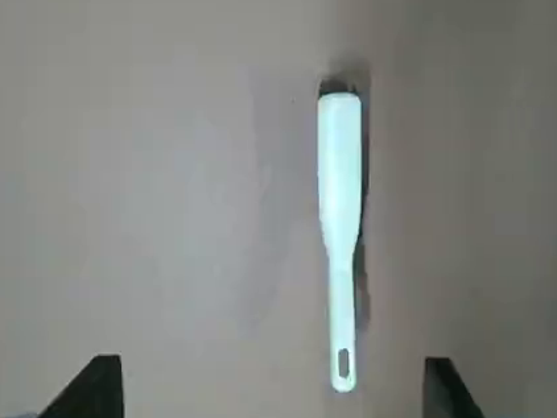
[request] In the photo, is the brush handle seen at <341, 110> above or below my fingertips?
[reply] In the photo, the brush handle seen at <341, 110> is above the fingertips.
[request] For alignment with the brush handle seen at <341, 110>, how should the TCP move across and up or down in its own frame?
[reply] 3.6 cm to the right and 9.1 cm up.
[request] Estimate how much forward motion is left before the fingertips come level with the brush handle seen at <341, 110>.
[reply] 30.0 cm in the pointing direction.
